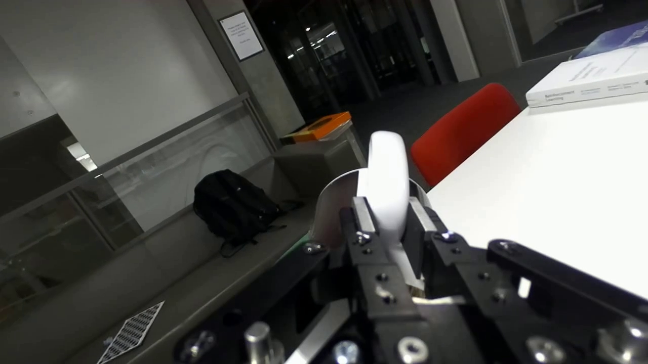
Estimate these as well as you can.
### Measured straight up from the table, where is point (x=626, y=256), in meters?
0.000

